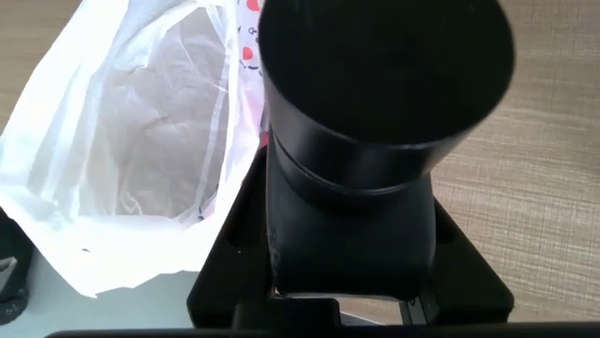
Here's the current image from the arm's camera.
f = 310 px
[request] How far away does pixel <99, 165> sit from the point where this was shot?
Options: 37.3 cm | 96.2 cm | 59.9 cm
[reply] 37.3 cm
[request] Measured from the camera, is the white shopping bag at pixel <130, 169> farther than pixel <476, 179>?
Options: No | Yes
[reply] Yes
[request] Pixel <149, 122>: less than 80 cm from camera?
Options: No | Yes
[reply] Yes
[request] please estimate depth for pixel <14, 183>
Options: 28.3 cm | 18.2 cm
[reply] 28.3 cm
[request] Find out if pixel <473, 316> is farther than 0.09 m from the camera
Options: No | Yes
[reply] No
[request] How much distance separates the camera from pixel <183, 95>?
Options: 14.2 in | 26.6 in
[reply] 14.2 in
